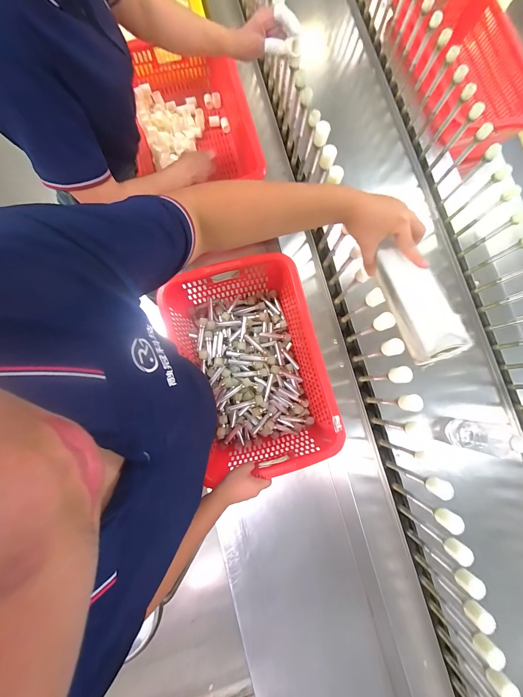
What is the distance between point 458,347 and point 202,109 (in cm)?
105.8

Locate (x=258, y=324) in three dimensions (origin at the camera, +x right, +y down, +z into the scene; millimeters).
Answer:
(-8, -70, 810)

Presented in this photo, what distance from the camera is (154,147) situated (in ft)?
2.78

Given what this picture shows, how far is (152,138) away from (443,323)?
951 mm

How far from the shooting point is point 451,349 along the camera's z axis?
385 millimetres

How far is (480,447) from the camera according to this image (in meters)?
0.59

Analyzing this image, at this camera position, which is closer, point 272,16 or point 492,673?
point 492,673

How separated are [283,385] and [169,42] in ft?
2.69

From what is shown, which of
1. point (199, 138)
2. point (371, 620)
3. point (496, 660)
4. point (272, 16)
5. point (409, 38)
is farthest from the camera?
point (371, 620)

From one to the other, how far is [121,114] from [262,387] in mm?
676

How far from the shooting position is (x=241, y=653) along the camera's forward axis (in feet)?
4.03

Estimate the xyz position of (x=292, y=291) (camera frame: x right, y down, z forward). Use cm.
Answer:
(8.1, -15.1, 73.0)

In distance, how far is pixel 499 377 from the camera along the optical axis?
0.68 m

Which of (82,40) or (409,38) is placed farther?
(409,38)

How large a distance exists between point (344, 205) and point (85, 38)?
0.48m

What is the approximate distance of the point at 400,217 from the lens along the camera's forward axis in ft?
1.30

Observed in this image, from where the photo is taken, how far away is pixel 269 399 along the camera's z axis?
0.75 metres

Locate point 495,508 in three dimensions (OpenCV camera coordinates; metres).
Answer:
(0.600, 0.411, 0.713)

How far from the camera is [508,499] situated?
68.7 cm

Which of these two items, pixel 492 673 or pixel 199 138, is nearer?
pixel 492 673

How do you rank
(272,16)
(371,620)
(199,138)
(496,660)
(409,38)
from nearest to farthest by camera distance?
(496,660), (272,16), (409,38), (199,138), (371,620)

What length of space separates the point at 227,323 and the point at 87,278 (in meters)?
0.54

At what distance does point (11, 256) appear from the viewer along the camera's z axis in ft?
0.64
